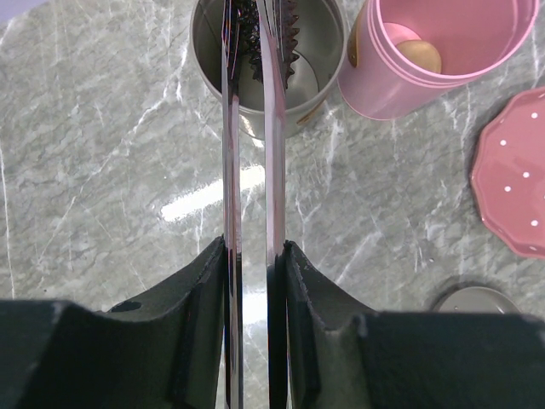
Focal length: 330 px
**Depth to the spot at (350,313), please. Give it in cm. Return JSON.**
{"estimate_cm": 7.2}

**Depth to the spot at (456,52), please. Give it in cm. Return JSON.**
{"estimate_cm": 30.9}

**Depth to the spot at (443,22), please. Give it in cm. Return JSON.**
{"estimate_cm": 31.2}

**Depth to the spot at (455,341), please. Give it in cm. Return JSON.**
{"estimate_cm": 3.2}

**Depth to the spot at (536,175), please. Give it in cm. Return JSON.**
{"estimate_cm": 37.0}

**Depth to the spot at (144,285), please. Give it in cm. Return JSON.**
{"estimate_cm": 39.7}

